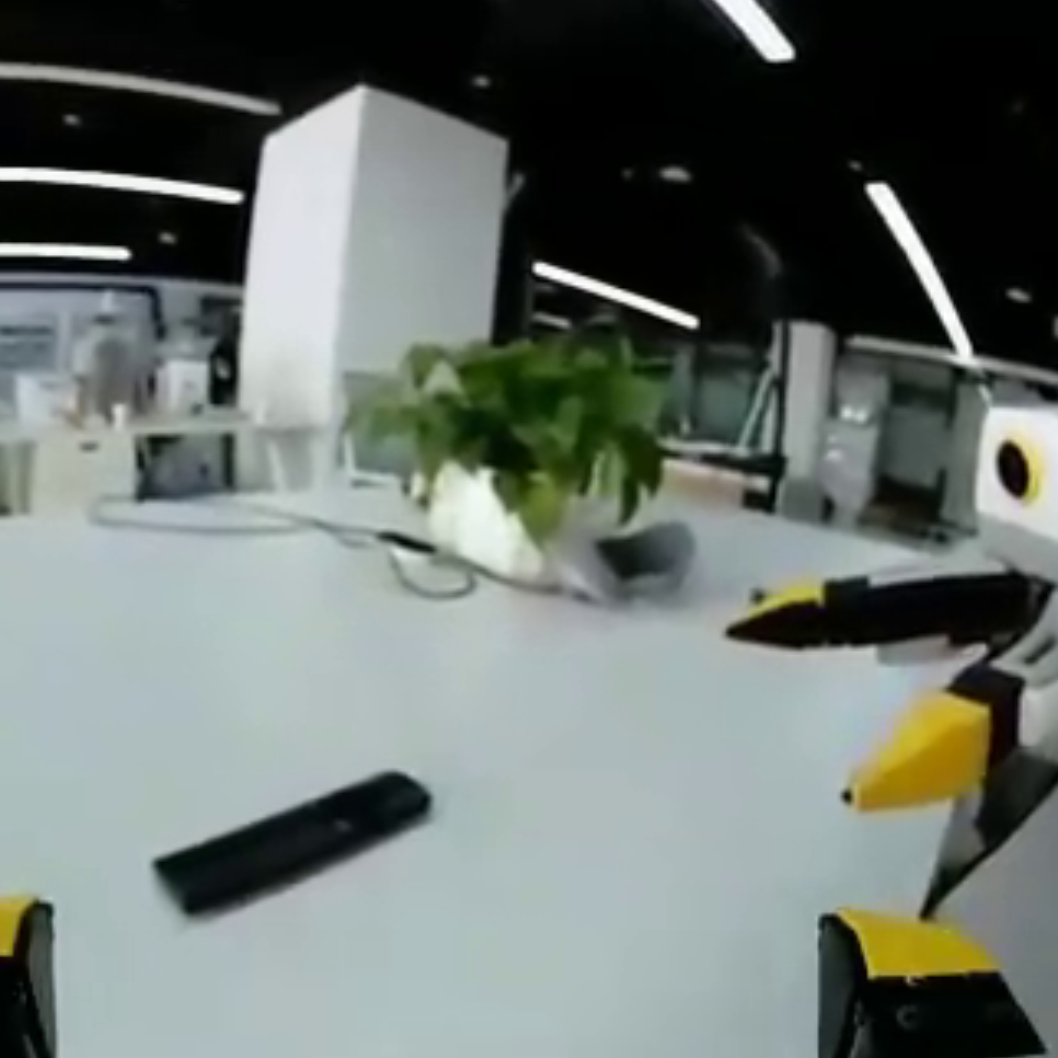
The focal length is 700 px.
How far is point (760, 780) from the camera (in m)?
0.408
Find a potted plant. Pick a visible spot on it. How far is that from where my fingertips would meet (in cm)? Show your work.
Where the fingertips would meet: at (433, 837), depth: about 12.4 cm
Potted plant: at (533, 428), depth: about 72.2 cm
Ahead = object depth - fingertip depth = 72.2 - 12.4 = 59.8 cm
Right of the fingertips: about 9.5 cm
Down from the fingertips: about -19.9 cm
Distance = sqrt(ahead^2 + right^2 + down^2) = sqrt(59.8^2 + 9.5^2 + (-19.9)^2) = 63.7 cm
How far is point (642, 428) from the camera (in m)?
0.735
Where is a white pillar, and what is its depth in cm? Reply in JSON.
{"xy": [376, 248], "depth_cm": 294.7}
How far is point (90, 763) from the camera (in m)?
0.362
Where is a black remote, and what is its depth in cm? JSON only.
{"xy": [280, 852], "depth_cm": 30.2}
